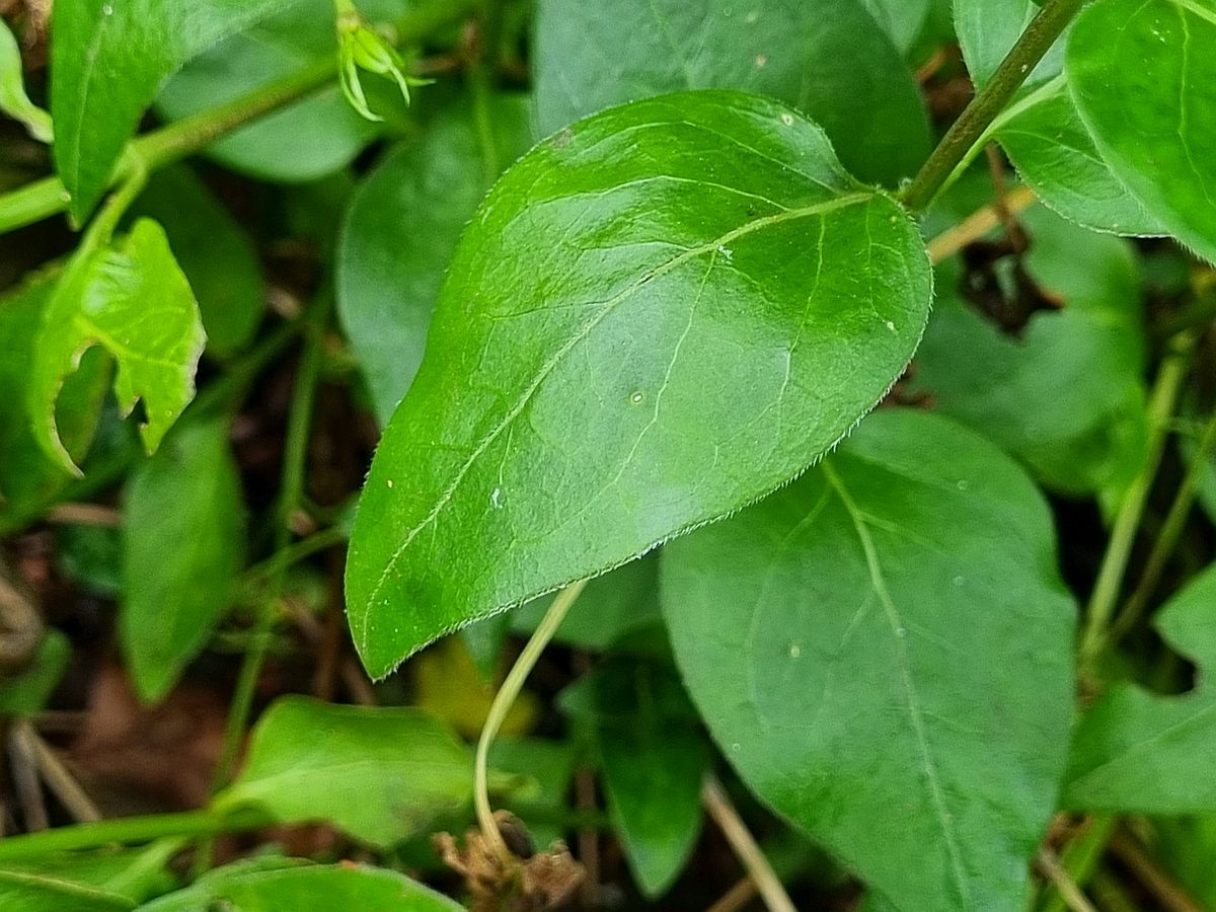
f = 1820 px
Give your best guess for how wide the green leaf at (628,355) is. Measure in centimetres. 3.5 centimetres
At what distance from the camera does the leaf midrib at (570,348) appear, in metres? 0.159 metres
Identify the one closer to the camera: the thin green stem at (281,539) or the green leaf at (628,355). the green leaf
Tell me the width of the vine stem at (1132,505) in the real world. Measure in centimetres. 0.3 centimetres
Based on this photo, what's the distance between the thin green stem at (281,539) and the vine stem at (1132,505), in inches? 4.6 inches
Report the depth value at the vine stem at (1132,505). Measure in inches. 9.4 inches
